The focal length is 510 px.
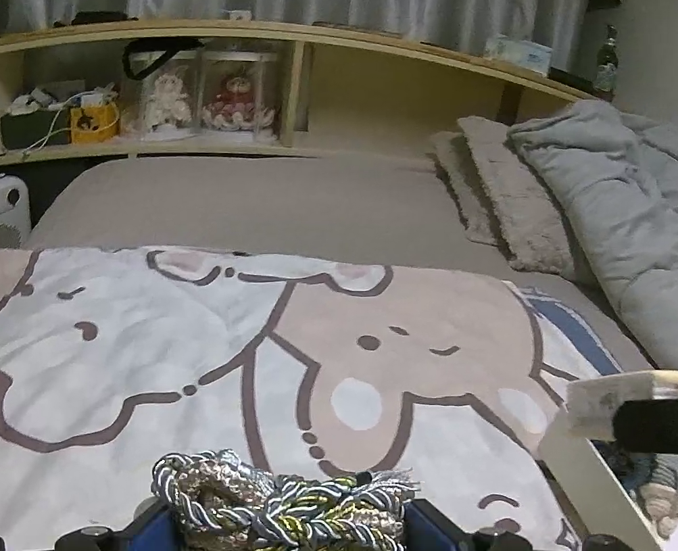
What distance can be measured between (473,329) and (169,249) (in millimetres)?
380

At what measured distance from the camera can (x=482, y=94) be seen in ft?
4.57

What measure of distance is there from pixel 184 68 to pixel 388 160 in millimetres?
523

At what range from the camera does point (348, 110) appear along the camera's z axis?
4.445 ft

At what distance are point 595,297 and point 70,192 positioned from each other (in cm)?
94.7

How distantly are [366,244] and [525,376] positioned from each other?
0.35 metres

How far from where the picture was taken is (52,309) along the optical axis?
0.46 metres

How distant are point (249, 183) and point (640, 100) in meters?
1.22

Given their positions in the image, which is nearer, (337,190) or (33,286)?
(33,286)

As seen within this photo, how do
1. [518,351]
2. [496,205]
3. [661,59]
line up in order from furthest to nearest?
1. [661,59]
2. [496,205]
3. [518,351]

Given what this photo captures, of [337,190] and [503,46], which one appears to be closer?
[337,190]

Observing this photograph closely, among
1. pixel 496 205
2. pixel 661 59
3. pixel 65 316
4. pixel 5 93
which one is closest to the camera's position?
pixel 65 316

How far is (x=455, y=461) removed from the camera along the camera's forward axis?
1.240 ft

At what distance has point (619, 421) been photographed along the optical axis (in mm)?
148

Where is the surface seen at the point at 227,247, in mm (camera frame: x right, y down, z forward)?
(-151, -40, 678)

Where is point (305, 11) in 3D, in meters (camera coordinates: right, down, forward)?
(-0.073, -0.734, 1.248)

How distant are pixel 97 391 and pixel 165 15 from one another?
116.4cm

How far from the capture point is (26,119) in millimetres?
995

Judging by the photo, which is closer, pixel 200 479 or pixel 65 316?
pixel 200 479

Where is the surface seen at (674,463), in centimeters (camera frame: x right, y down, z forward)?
(28.7, 13.6, 33.2)

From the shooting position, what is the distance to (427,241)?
0.85 meters

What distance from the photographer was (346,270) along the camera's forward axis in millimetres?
632

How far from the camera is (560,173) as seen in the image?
0.84 meters
